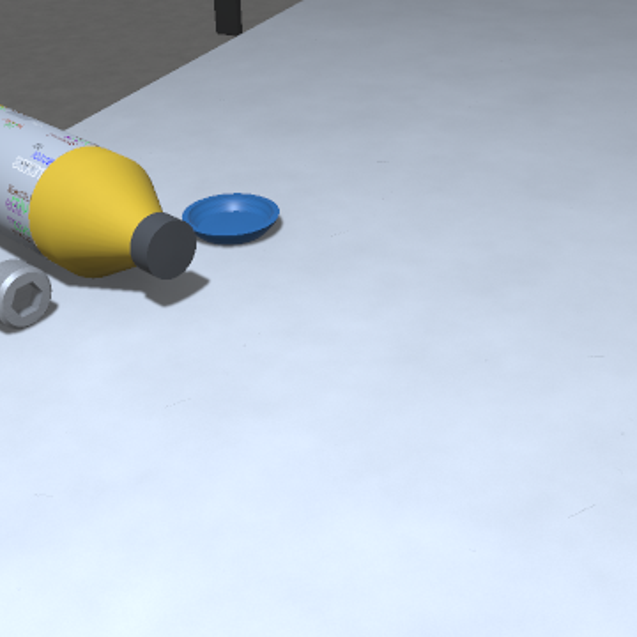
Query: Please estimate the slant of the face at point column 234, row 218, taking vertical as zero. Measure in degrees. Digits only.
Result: 88
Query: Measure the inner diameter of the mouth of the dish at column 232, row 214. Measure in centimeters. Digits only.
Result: 5
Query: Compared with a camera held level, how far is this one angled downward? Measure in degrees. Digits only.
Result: 32
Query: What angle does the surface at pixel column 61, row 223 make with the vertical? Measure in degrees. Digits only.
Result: 15
